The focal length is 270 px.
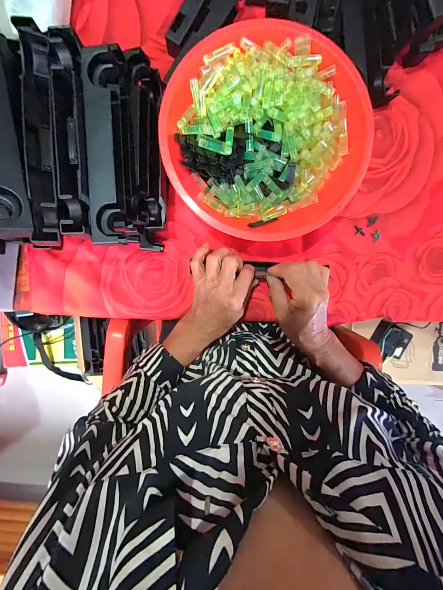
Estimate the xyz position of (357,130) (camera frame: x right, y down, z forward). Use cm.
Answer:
(16.8, -20.3, 32.9)

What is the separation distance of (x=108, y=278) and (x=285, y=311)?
0.260 meters

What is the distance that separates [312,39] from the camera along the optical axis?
1.032ft

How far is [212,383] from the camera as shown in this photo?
26.9 cm

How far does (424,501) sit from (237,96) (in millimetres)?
440

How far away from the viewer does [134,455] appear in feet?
0.757

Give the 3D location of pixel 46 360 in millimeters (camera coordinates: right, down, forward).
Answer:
(-546, 205, 833)

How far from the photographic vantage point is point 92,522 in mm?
189

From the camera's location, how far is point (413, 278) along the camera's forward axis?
0.421 m

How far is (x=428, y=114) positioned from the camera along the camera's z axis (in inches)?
15.84

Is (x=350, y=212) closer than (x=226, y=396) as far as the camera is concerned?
No

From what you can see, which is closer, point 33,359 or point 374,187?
point 374,187

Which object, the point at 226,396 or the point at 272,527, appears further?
the point at 226,396

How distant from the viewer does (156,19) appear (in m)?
0.382

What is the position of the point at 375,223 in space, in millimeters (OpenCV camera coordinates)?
(231, -107, 402)

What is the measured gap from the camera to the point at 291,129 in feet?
1.123

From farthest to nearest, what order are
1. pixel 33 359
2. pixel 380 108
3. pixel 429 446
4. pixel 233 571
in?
pixel 33 359 > pixel 380 108 > pixel 429 446 > pixel 233 571

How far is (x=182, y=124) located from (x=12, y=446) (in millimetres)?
1367

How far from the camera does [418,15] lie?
34.0 cm

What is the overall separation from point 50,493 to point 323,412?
0.852 feet

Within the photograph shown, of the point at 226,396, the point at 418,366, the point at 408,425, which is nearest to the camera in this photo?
the point at 226,396

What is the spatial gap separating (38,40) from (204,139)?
7.16 inches

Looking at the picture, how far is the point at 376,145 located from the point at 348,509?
0.452 meters
